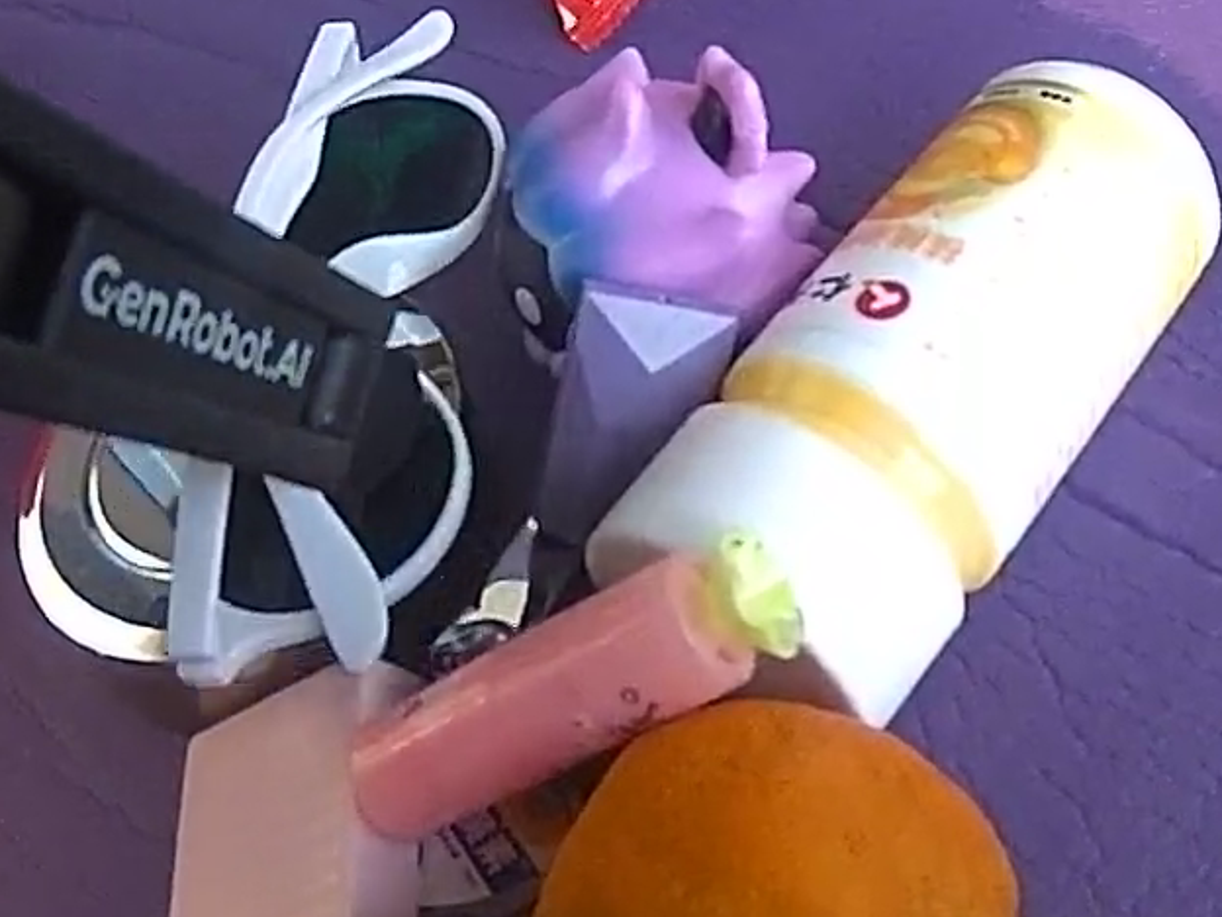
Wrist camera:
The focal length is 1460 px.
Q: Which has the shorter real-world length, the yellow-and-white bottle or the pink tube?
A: pink tube
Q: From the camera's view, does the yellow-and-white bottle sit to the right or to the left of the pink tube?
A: right
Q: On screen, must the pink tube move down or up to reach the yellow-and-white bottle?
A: up
